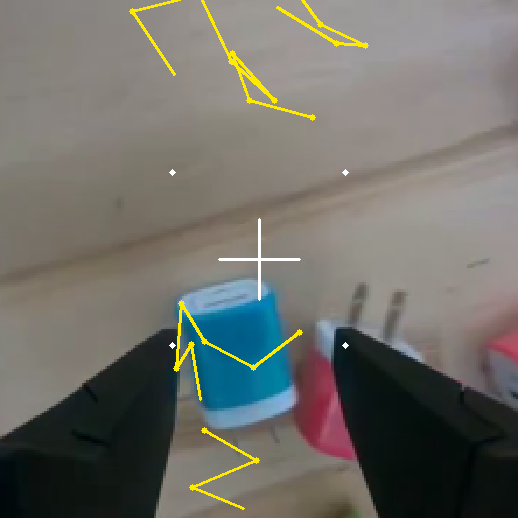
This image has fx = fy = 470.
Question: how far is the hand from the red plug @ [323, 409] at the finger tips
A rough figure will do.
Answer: roughly 4 cm

